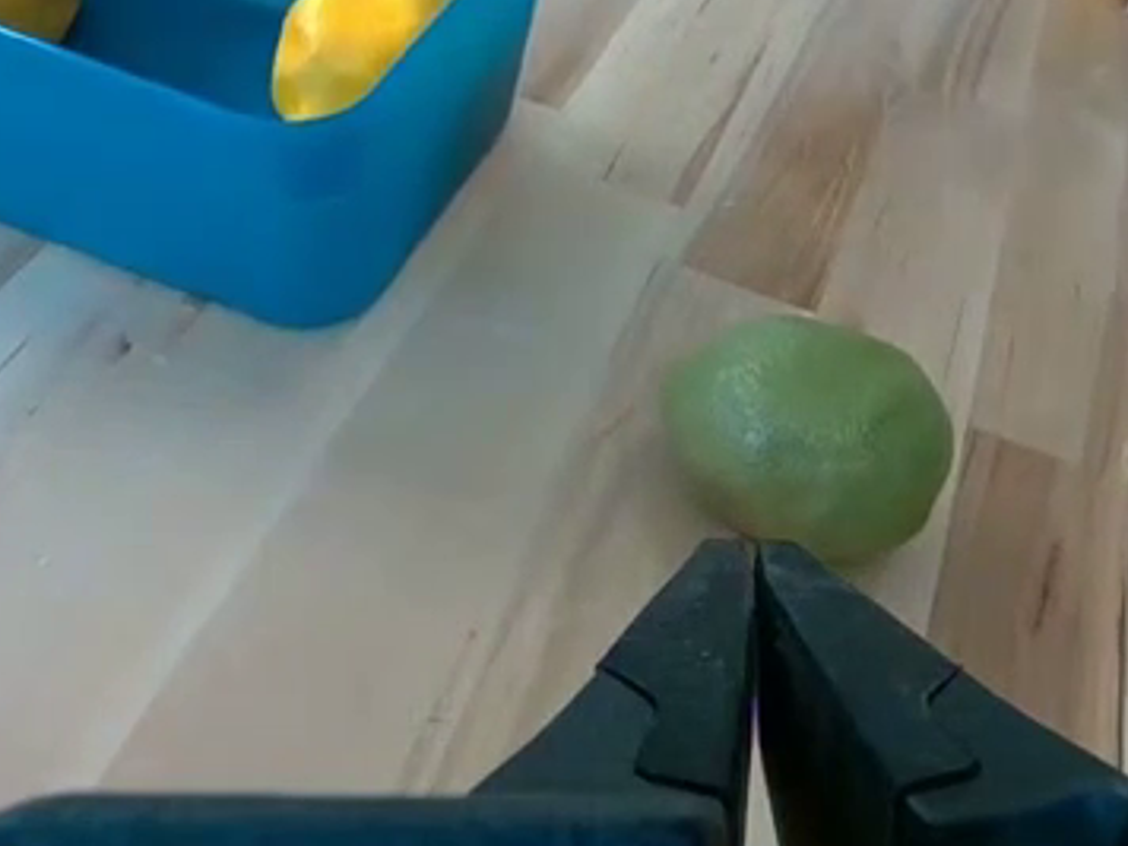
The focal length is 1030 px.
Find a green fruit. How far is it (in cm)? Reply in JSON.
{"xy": [809, 432], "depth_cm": 19.6}
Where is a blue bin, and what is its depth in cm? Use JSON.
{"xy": [106, 137], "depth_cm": 19.9}
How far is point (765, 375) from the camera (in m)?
0.204
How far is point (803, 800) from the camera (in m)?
0.081
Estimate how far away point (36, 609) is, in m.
0.192
